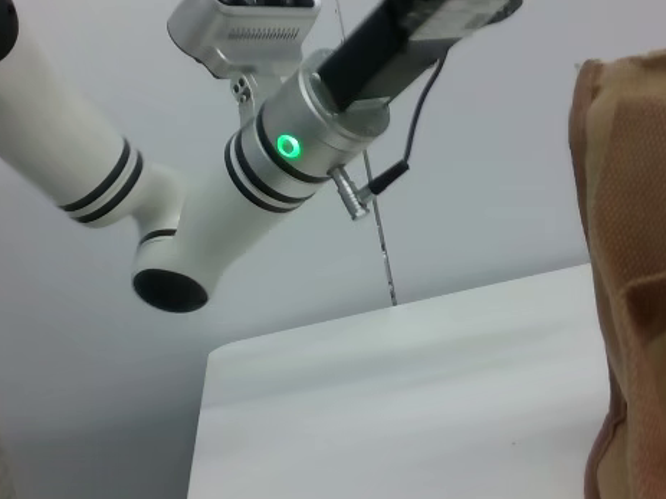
### Does the spot at (482,253) lie farther from the camera than the spot at (259,154)?
Yep.

### Report the depth value at the spot at (426,284). Answer in mm.
~886mm.

### Tell me the distance between the spot at (74,399) and the spot at (274,272). Answer in mm.
~240mm.

### So how far away from us is the spot at (394,294) in this picture? Answer in mm.
~888mm.

### If I'm looking through this camera, how far away is the spot at (495,186)? Answer in mm.
~870mm.

